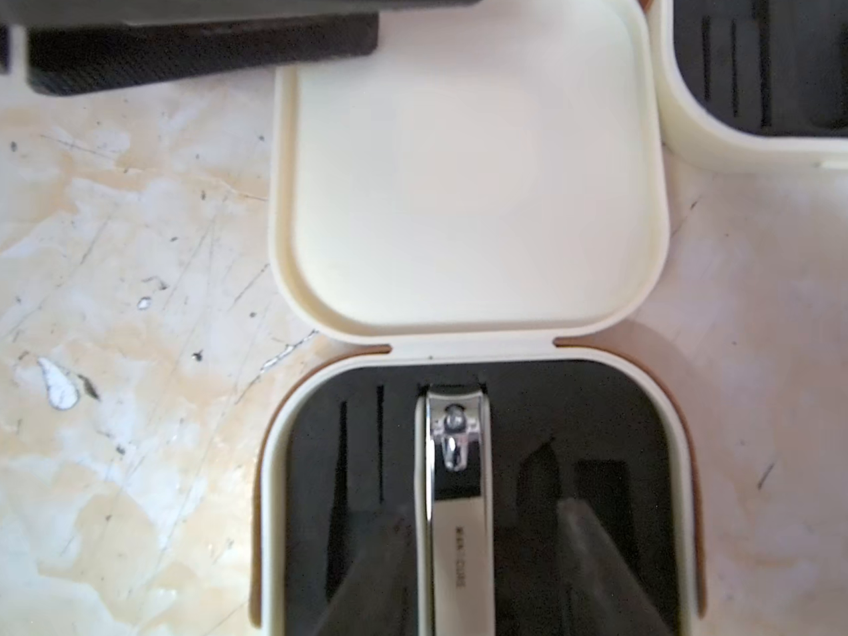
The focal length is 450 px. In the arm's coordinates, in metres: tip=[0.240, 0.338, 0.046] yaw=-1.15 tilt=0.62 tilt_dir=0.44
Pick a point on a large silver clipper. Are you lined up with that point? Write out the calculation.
Large silver clipper: pixel (458, 561)
Spot straight below the gripper: (481, 517)
Error right in the image ≈ -0.005 m
Error up in the image ≈ -0.010 m
Image right, in the arm's axes = (cos(yaw), sin(yaw)) = (cos(-1.15), sin(-1.15)) = (0.408, -0.913)
Image up, in the arm's axes = (-sin(yaw), cos(yaw)) = (0.913, 0.408)
Move = error right · image right + error up · image up = -0.005 · (0.408, -0.913) + (-0.010) · (0.913, 0.408) = (-0.011, 0.000) m
Target = tip + move = (0.240, 0.338) + (-0.011, 0.000) = (0.229, 0.338) m
Distance to move = √((-0.011)² + 0.000²) = 0.011 m
Lined up (within 0.02 m)? 0.011 < 0.02, so yes
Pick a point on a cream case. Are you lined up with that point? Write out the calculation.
Cream case: pixel (686, 484)
Spot straight below the gripper: (481, 517)
Error right in the image ≈ 0.054 m
Error up in the image ≈ 0.008 m
Image right, in the arm's axes = (cos(yaw), sin(yaw)) = (cos(-1.15), sin(-1.15)) = (0.408, -0.913)
Image up, in the arm's axes = (-sin(yaw), cos(yaw)) = (0.913, 0.408)
Move = error right · image right + error up · image up = 0.054 · (0.408, -0.913) + 0.008 · (0.913, 0.408) = (0.029, -0.046) m
Target = tip + move = (0.240, 0.338) + (0.029, -0.046) = (0.269, 0.292) m
Distance to move = √(0.029² + (-0.046)²) = 0.054 m
Lined up (within 0.02 m)? 0.054 ≥ 0.02, so no
